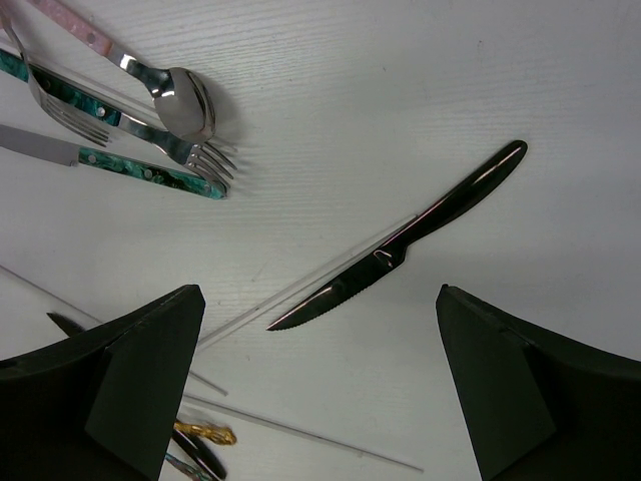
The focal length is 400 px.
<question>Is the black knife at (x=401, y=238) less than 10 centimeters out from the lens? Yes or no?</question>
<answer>no</answer>
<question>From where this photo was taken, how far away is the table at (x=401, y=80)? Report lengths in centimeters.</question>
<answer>The camera is 24 centimeters from the table at (x=401, y=80).</answer>
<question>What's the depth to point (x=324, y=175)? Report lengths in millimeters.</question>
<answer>Maybe 266 millimeters.</answer>
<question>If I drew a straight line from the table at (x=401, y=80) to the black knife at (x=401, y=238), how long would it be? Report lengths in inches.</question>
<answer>Best guess: 4 inches.</answer>
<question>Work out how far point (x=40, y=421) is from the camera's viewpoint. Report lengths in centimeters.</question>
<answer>Roughly 7 centimeters from the viewpoint.</answer>
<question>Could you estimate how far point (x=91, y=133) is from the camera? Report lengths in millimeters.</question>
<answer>It's roughly 283 millimeters from the lens.</answer>
